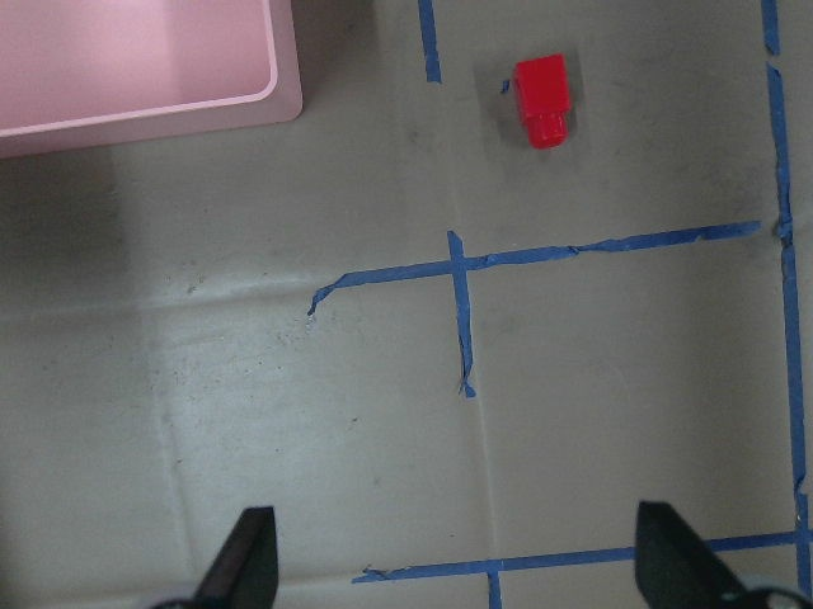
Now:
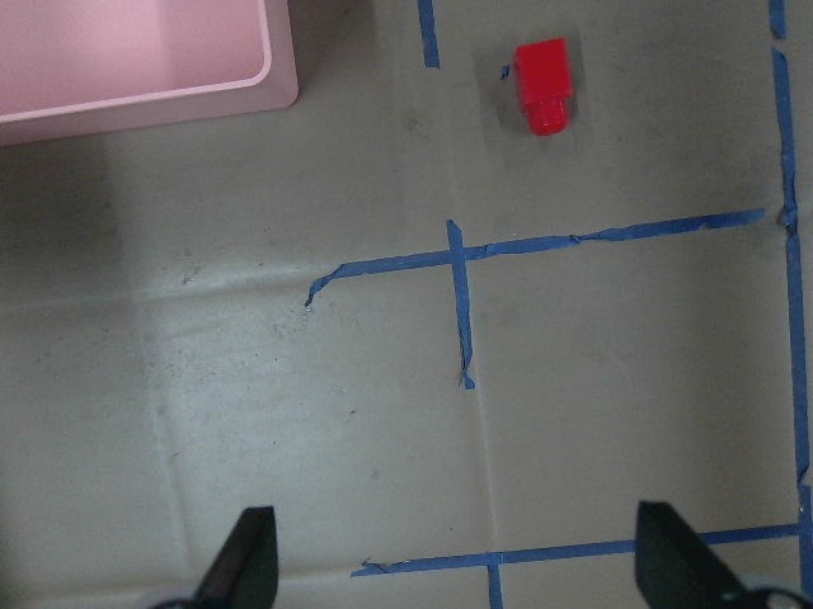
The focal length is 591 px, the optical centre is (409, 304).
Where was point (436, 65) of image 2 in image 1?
[438, 80]
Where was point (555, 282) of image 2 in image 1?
[554, 292]
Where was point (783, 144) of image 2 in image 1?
[778, 157]
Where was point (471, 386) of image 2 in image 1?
[472, 394]
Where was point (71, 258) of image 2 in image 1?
[78, 267]
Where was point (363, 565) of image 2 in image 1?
[364, 571]
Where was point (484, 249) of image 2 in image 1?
[485, 259]
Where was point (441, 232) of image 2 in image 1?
[442, 243]
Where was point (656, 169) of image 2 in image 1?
[653, 181]
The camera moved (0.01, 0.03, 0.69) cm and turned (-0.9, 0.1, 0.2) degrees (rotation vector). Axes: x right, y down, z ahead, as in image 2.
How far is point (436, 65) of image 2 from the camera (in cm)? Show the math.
In image 1: (438, 80)
Lens distortion: small
Corrected for the turn = (438, 80) rotated by (0.9, -0.1, -0.2) degrees = (436, 69)
Parallax in y = 69 - 65 = 4 px, too small to triangulate
Depth by eye ≈ 42.3 cm
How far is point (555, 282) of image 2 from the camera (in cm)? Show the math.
In image 1: (554, 292)
Lens distortion: small
Corrected for the turn = (554, 292) rotated by (0.9, -0.1, -0.2) degrees = (553, 282)
Parallax in x = 553 - 555 = -2 px, too small to triangulate
Depth by eye ≈ 43.7 cm
